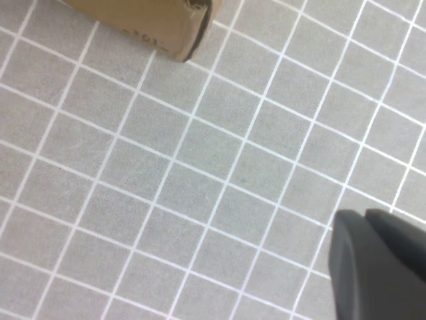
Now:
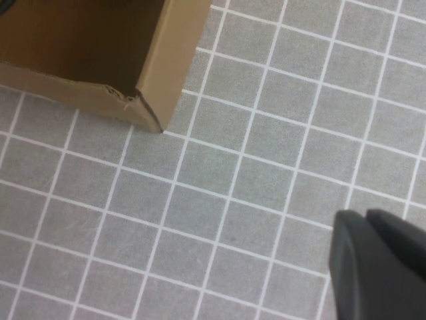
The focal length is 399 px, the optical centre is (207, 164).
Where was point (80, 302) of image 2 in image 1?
[79, 224]
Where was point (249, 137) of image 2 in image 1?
[273, 82]
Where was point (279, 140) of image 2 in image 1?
[301, 89]
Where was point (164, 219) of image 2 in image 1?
[177, 151]
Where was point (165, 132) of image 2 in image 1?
[189, 62]
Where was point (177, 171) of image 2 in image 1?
[196, 105]
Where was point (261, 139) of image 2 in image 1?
[284, 85]
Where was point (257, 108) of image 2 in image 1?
[285, 53]
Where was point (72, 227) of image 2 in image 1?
[79, 147]
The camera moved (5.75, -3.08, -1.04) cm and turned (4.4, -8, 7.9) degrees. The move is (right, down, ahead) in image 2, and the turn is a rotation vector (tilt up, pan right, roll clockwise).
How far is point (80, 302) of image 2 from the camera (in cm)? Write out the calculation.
Same point in image 1: (79, 224)
Lens distortion: small
Without the rotation = (79, 224) rotated by (-4.4, 8, -7.9) degrees = (148, 266)
Parallax in x = 148 - 80 = 68 px
Pixels from centre = 148 - 207 = -59 px
Depth = (focal length * move right - pixels from centre * move ahead) / parallax = (399 * 5.75 - (-59) * (-1.04)) / 68 = (2294.25 - 61.36) / 68 = 2232.89 / 68 = 32.8 cm
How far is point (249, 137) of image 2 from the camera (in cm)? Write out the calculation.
Same point in image 1: (273, 82)
Lens distortion: small
Without the rotation = (273, 82) rotated by (-4.4, 8, -7.9) degrees = (320, 99)
Parallax in x = 320 - 249 = 71 px
Pixels from centre = 320 - 207 = 113 px
Depth = (focal length * move right - pixels from centre * move ahead) / parallax = (399 * 5.75 - 113 * (-1.04)) / 71 = (2294.25 - (-117.52)) / 71 = 2411.77 / 71 = 34.0 cm
